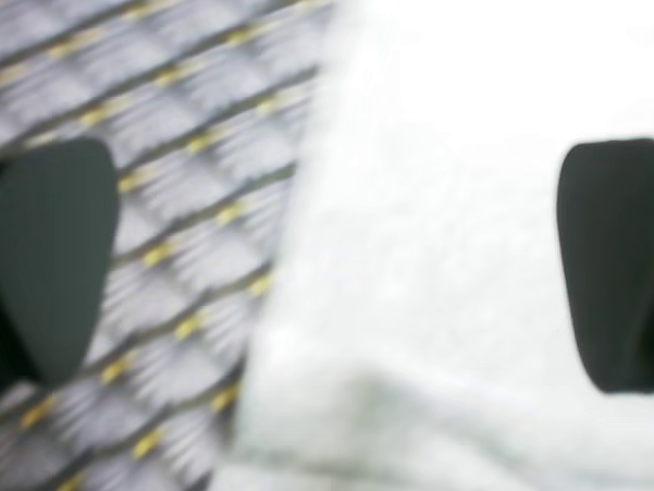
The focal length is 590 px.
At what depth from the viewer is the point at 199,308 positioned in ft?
0.673

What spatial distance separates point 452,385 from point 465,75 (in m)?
0.113

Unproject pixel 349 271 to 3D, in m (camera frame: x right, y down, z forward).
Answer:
(0.008, 0.009, 0.209)

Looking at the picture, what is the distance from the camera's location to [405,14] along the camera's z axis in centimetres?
21.6

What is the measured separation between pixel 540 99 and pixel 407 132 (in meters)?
0.051

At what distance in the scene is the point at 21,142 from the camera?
20.8 cm

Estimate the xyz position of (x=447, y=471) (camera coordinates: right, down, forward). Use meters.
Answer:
(0.042, 0.078, 0.208)

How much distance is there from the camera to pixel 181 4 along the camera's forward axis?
0.214 metres

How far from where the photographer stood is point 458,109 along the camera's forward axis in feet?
0.703

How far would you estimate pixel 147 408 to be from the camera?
0.202 meters

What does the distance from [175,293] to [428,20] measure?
135 millimetres

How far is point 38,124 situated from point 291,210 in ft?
0.309

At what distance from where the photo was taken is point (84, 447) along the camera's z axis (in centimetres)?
20.0

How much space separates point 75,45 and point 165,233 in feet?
0.252

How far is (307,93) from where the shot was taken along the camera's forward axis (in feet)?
0.696

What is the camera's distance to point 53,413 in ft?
0.658

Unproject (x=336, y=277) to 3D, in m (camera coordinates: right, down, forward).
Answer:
(0.004, 0.011, 0.209)

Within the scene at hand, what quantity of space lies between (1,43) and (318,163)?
4.81 inches
